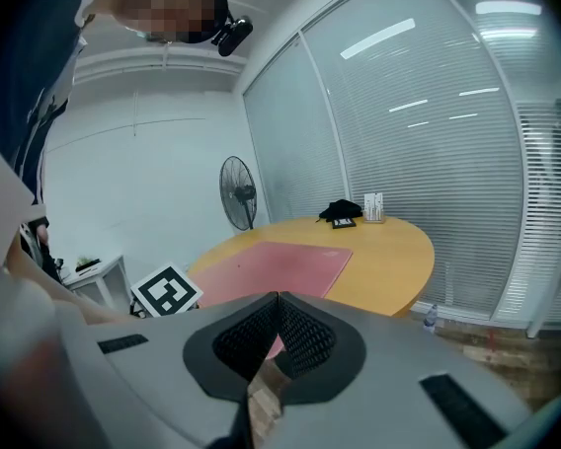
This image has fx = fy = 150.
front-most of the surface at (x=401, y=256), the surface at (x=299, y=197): surface at (x=401, y=256)
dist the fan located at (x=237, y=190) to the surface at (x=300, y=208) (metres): 0.6
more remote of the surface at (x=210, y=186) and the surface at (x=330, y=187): surface at (x=210, y=186)
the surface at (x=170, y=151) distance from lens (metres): 1.2
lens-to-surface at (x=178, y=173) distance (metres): 1.3
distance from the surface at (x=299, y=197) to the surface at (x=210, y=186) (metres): 0.9
